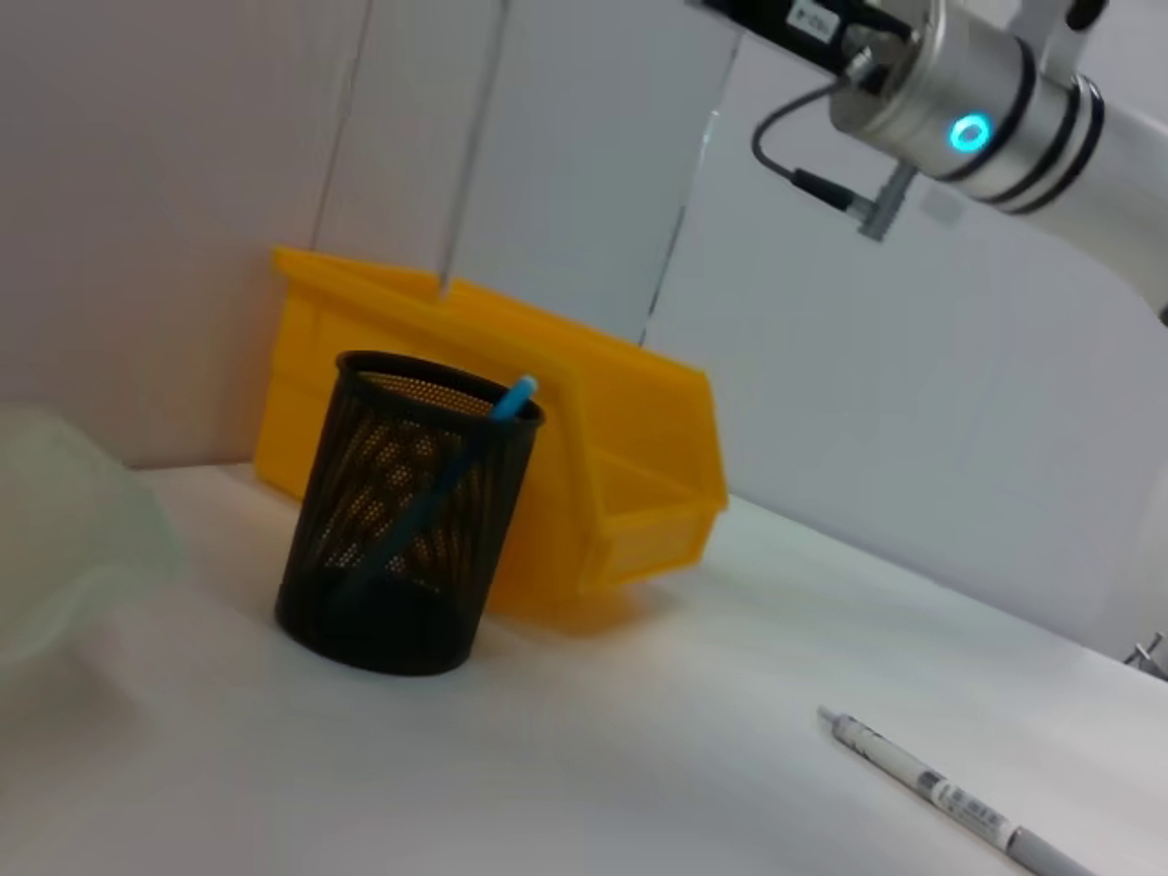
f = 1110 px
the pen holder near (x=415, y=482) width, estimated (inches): 3.0
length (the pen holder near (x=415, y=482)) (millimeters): 129
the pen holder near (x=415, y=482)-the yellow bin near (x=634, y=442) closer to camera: pen holder
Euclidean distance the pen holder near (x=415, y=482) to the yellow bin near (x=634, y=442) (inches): 8.5
